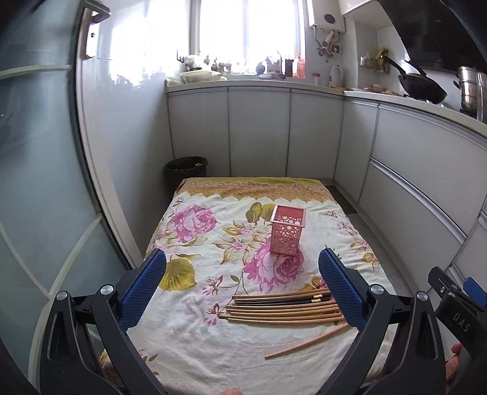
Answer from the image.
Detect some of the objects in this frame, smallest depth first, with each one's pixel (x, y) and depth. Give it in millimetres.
- wooden chopstick: [231, 309], 320 mm
- black chopstick: [299, 300], 331 mm
- pink pen holder: [288, 222], 450 mm
- black trash can: [177, 170], 978 mm
- white kettle: [335, 77], 1312 mm

